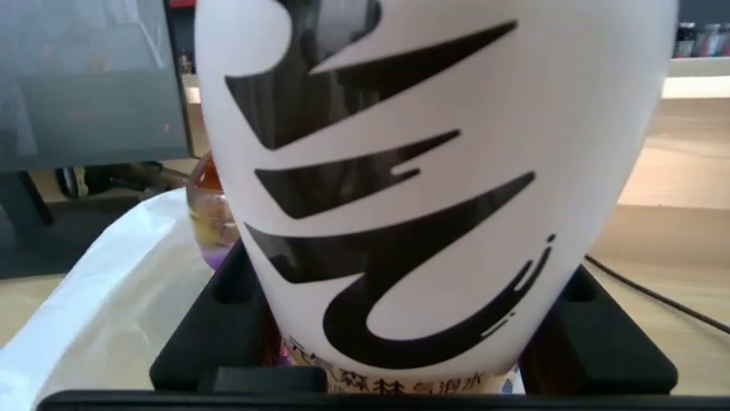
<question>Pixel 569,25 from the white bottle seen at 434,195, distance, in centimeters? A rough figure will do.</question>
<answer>3 cm</answer>
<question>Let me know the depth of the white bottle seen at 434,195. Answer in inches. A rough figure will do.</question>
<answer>2 in</answer>
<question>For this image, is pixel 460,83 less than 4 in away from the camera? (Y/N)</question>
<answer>Y</answer>
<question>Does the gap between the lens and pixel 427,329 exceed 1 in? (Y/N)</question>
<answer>Y</answer>
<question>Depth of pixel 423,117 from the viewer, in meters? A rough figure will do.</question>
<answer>0.05 m</answer>
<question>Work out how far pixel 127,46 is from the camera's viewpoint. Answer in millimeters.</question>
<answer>414 mm</answer>
